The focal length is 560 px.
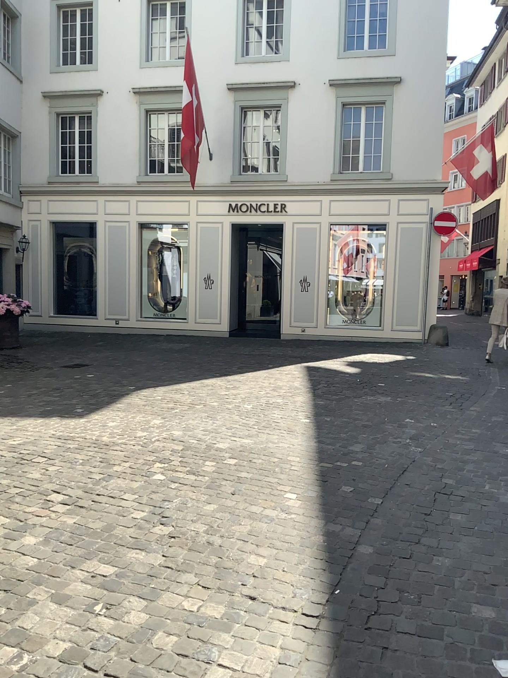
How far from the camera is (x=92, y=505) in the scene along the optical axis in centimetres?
342

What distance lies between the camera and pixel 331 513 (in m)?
3.45

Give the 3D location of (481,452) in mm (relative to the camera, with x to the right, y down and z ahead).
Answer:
(1898, 970, 4734)

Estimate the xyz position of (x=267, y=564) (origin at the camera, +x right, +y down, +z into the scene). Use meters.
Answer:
(0.06, 1.14, 2.83)

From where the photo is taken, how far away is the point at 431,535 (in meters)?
3.20

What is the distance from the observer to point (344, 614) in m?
2.44

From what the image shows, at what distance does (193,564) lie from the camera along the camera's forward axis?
2.80m

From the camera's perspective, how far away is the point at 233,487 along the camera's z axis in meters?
3.79

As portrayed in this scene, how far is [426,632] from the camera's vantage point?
2.31 metres

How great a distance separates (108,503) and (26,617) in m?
1.13

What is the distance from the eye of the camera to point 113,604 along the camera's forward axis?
2451 mm

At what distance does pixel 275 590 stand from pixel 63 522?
1.32m

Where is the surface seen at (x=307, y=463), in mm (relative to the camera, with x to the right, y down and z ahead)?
(397, 967, 4324)

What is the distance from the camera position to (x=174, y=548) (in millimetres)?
2947

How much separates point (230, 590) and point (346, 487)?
150 cm
